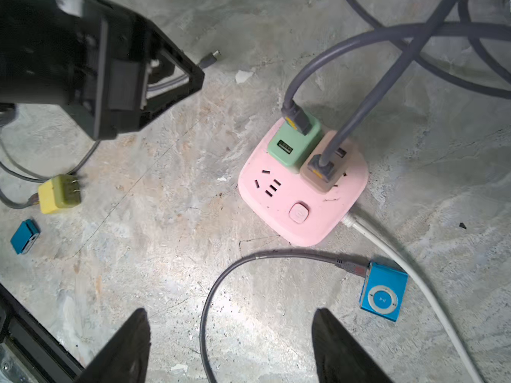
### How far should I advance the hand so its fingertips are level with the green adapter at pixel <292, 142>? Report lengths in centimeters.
11.9 cm.

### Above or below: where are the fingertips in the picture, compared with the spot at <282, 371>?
Above.

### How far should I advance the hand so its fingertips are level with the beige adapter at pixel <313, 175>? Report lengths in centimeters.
10.2 cm.

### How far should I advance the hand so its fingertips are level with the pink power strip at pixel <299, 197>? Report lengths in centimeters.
13.7 cm.

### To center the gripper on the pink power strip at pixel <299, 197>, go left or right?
Right.

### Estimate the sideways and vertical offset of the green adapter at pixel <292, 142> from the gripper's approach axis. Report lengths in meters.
Right by 0.048 m, up by 0.025 m.

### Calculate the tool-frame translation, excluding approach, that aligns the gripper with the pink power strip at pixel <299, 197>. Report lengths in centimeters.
Right by 6.5 cm, down by 2.9 cm.

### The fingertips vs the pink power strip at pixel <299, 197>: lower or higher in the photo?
Lower.

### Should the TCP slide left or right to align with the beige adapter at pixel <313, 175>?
Right.

